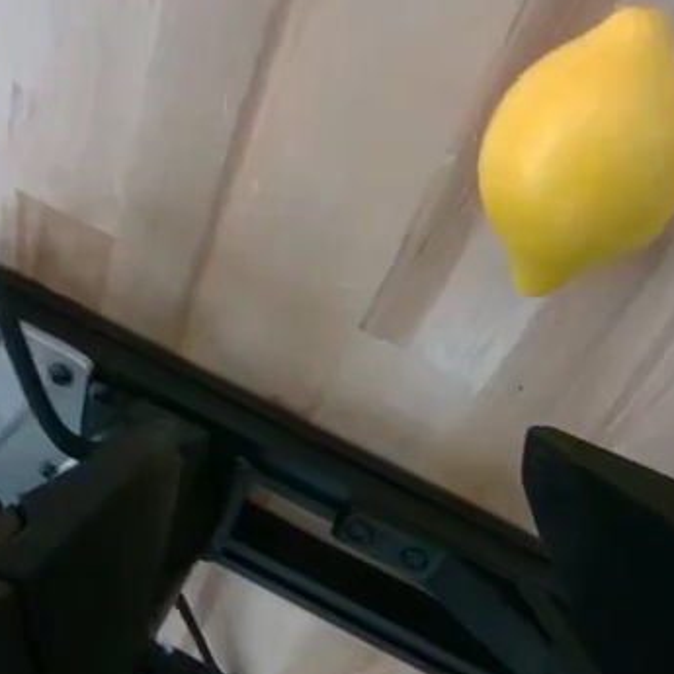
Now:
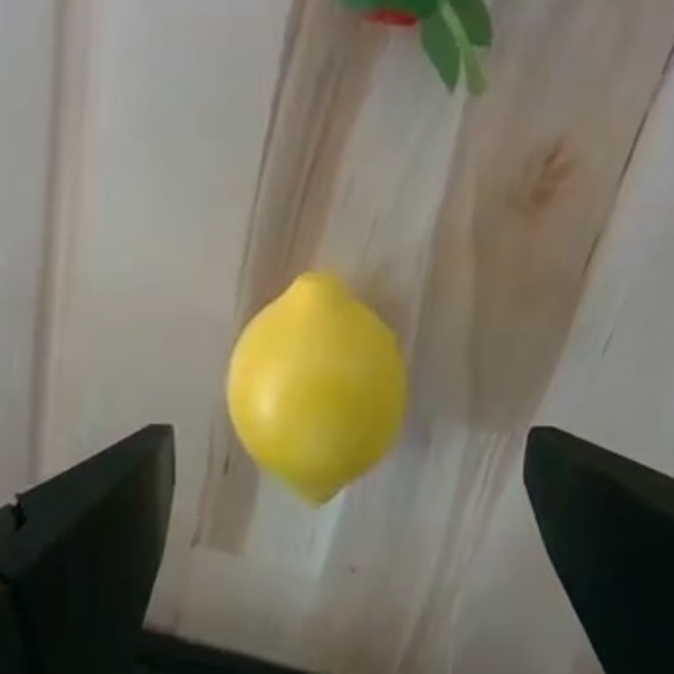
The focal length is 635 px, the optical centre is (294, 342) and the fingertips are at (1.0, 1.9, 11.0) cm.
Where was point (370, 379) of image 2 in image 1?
[669, 153]
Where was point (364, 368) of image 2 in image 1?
[667, 137]
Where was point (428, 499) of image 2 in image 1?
[632, 327]
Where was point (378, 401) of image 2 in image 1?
[658, 182]
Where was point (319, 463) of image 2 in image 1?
[564, 242]
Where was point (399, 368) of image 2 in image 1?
out of view
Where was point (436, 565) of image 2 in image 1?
[612, 402]
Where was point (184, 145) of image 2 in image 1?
out of view
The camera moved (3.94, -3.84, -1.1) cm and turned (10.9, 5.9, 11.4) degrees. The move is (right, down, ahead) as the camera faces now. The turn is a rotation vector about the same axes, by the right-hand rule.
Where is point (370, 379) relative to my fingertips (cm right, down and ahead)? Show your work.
Match in image 1: (669, 153)
Lens distortion: small
Corrected for the turn = (669, 153) rotated by (-10.9, -5.9, -11.4) degrees = (543, 227)
Shift in x = 543 - 370 = 173 px
Pixels from centre = 543 - 294 = 249 px
Depth = (focal length · move right - pixels from centre · move ahead) / shift = (635 · 3.94 - 249 · (-1.1)) / 173 = (2501.9 - (-273.9)) / 173 = 2775.8 / 173 = 16.0 cm
Right of the camera = (x - centre x) · depth / focal length = (370 - 294) · 16.0 / 635 = 1.9 cm
Down from the camera = (y - centre y) · depth / focal length = (379 - 342) · 16.0 / 635 = 0.9 cm
From the fingertips = (right, down, depth) - fingertips = (1.9, 0.9, 16.0) - (1.0, 1.9, 11.0) = (0.9, -1.0, 5.0) cm
Would the fingertips close on that exact spot? no
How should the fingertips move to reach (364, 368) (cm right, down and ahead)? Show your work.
Match in image 1: (667, 137)
Lens distortion: small
Corrected for the turn = (667, 137) rotated by (-10.9, -5.9, -11.4) degrees = (537, 214)
Shift in x = 537 - 364 = 173 px
Pixels from centre = 537 - 294 = 243 px
Depth = (focal length · move right - pixels from centre · move ahead) / shift = (635 · 3.94 - 243 · (-1.1)) / 173 = (2501.9 - (-267.3)) / 173 = 2769.2 / 173 = 16.0 cm
Right of the camera = (x - centre x) · depth / focal length = (364 - 294) · 16.0 / 635 = 1.8 cm
Down from the camera = (y - centre y) · depth / focal length = (368 - 342) · 16.0 / 635 = 0.7 cm
From the fingertips = (right, down, depth) - fingertips = (1.8, 0.7, 16.0) - (1.0, 1.9, 11.0) = (0.8, -1.2, 5.0) cm
Would the fingertips close on that exact spot? no
